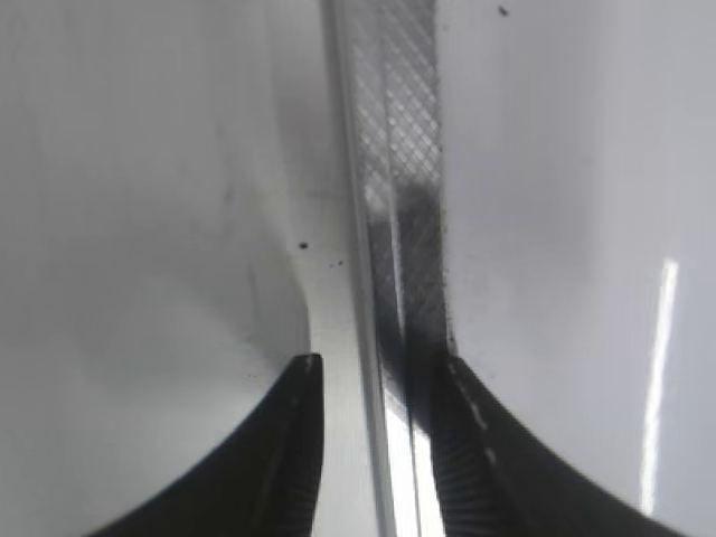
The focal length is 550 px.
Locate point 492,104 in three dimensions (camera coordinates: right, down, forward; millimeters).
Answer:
(26, -28, 107)

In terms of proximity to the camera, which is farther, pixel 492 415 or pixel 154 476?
pixel 154 476

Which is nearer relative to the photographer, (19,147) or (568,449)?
(19,147)

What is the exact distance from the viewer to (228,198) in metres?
0.11

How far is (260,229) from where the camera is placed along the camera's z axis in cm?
11.1

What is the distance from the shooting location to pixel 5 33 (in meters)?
0.10

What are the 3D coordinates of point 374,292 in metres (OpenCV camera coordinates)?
(0.003, 0.009, 0.117)

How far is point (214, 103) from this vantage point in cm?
10.3

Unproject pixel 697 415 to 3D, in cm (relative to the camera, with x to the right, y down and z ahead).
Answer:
(8.3, 4.1, 13.6)

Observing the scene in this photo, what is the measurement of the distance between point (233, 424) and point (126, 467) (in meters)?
0.03

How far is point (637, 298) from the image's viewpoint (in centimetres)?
12.4

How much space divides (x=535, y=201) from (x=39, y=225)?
3.84 inches

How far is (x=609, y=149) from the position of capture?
4.44 inches

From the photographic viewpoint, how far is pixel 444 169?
0.361 ft

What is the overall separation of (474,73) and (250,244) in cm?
5.5

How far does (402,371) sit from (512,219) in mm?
41

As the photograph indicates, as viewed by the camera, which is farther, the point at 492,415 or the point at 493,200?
the point at 493,200

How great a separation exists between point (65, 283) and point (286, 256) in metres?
0.04

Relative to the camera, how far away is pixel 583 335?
12.6 centimetres

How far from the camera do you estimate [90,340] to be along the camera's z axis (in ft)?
0.37

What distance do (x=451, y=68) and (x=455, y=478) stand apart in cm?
7.4
